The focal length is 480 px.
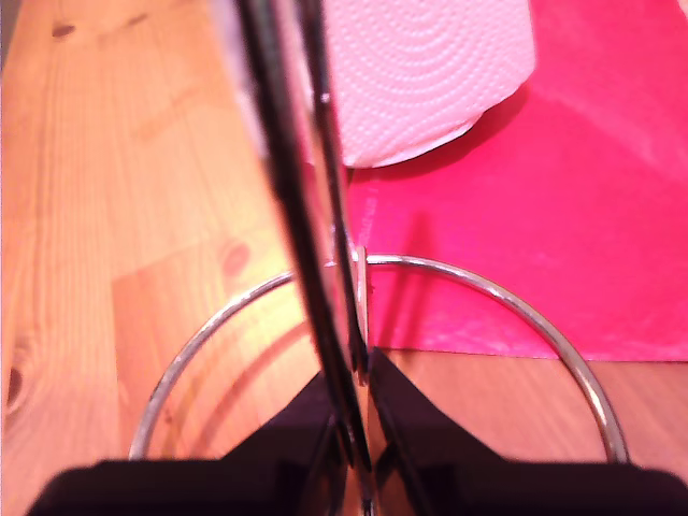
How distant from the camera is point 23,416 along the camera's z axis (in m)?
0.18

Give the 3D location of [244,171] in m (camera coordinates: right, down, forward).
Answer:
(-0.055, -0.046, 0.249)

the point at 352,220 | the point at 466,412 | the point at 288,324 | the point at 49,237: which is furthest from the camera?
the point at 49,237

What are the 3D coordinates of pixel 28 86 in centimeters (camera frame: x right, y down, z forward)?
(-25.7, -13.9, 38.8)

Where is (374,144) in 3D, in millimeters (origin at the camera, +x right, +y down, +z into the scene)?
(9, -47, 196)

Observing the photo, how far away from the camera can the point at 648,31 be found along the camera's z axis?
0.792ft

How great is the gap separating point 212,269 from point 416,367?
0.10 meters

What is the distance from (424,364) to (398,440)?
0.07m

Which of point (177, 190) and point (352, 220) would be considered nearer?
point (352, 220)

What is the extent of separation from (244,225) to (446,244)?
0.09m

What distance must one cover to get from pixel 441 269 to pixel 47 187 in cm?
23.7

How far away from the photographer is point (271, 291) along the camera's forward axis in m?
0.19

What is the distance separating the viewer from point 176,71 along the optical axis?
1.126ft

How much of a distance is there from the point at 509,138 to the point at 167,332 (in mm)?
165

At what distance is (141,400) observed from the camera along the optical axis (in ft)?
0.57

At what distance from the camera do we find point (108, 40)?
1.355 feet

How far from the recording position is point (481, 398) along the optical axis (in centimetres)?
14.7

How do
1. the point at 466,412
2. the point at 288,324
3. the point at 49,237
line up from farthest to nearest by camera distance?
the point at 49,237 → the point at 288,324 → the point at 466,412

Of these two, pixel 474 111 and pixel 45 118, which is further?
pixel 45 118

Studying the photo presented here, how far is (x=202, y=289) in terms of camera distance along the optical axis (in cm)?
20.1

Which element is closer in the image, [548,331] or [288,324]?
[548,331]

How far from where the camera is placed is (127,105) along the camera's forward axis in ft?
1.07

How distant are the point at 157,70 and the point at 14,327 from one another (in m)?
0.22
